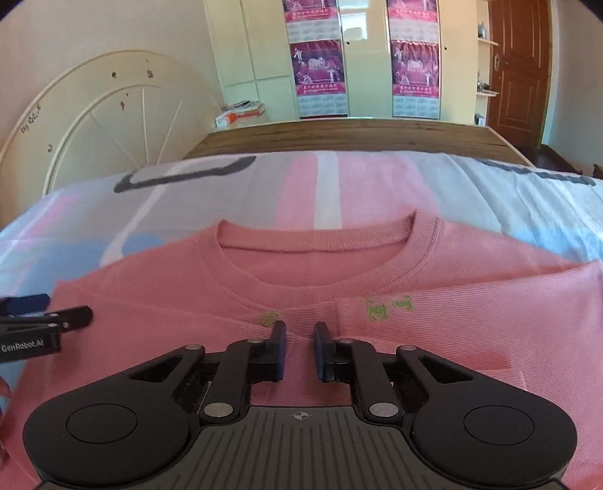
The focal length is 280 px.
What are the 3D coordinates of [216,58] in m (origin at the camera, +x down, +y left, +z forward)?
(-1.567, 0.662, 1.679)

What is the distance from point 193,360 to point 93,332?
16.6 centimetres

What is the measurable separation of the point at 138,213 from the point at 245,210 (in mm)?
153

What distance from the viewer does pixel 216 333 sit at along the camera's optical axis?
0.547ft

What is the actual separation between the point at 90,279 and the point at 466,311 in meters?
0.32

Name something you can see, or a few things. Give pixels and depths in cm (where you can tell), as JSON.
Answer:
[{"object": "bedsheet", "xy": [189, 203], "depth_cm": 30.0}, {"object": "cream headboard panel", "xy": [94, 124], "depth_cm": 77.4}, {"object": "wooden footboard", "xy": [339, 135], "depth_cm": 136.8}, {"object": "brown door", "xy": [520, 64]}]

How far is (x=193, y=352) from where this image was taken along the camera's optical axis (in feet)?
0.27

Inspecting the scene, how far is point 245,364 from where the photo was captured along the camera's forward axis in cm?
7.8

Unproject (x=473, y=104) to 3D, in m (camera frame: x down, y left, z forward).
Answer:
(-1.273, -1.383, 1.703)

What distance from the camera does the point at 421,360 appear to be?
7.8cm

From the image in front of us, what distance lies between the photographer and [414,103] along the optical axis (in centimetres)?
180.3

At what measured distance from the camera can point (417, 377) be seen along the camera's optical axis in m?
0.07

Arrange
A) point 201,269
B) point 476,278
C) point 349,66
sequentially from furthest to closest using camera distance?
point 349,66
point 201,269
point 476,278

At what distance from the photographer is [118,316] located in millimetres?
184

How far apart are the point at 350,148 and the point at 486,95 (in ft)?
5.68

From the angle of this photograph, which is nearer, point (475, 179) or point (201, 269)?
point (201, 269)

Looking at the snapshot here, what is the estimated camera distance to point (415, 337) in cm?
14.9

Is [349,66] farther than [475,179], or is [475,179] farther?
[349,66]
